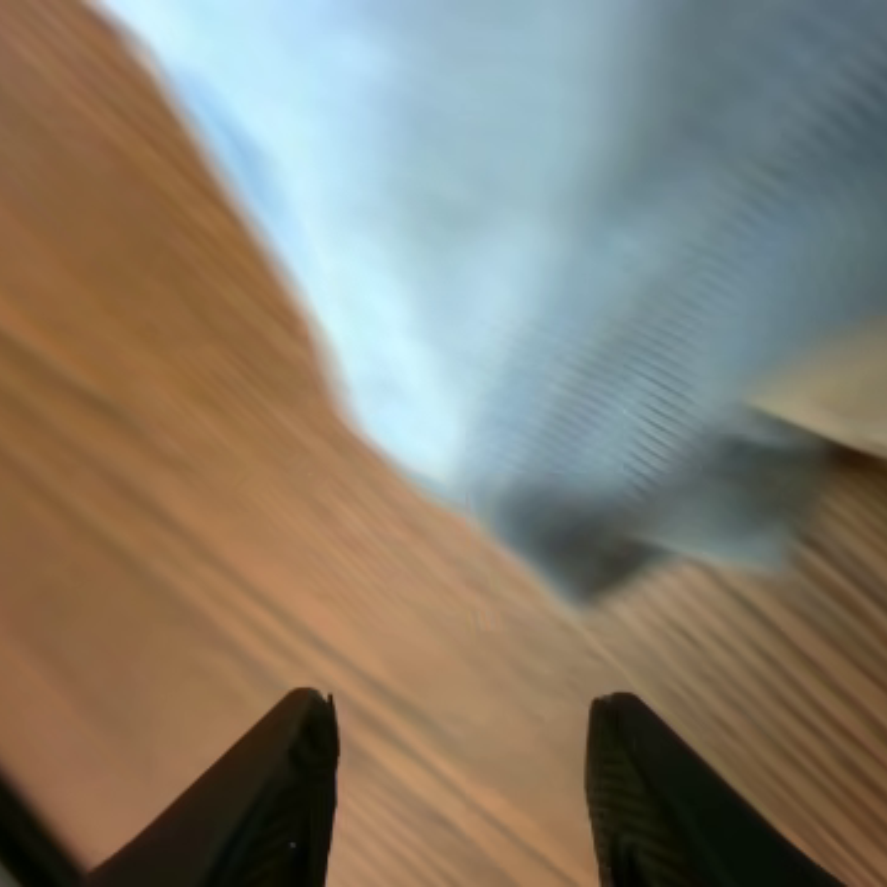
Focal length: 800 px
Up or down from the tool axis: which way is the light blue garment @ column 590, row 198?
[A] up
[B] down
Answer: [A] up
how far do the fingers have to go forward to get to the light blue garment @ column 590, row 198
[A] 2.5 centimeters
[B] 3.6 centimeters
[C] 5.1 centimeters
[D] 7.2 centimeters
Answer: [C] 5.1 centimeters
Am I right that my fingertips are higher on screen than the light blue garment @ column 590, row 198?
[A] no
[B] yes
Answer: [A] no
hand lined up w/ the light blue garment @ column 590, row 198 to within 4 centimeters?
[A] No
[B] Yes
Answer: [A] No
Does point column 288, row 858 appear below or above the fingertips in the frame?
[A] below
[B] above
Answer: [A] below
